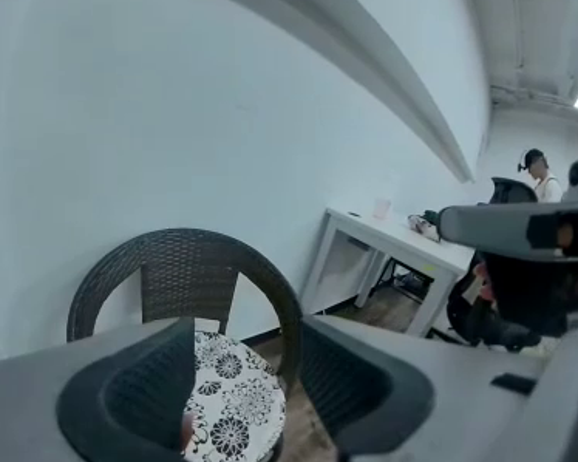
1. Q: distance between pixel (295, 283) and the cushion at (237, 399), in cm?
~69.4 centimetres
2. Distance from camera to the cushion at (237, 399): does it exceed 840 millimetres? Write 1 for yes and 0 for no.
0
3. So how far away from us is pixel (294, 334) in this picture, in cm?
~60.4 centimetres
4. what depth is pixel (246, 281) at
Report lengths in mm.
~917 millimetres
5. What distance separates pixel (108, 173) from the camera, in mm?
~438 millimetres
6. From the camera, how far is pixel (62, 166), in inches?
~14.1 inches
